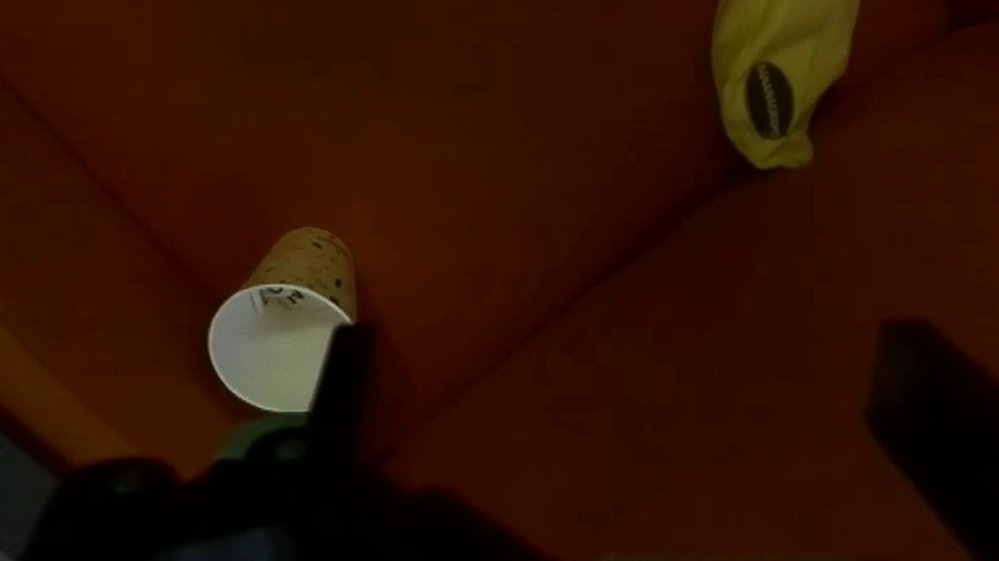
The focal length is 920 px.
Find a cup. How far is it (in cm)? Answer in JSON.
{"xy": [281, 347], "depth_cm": 55.0}
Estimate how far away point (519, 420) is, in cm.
62.2
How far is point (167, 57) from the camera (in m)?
0.580
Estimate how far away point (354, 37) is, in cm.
58.9
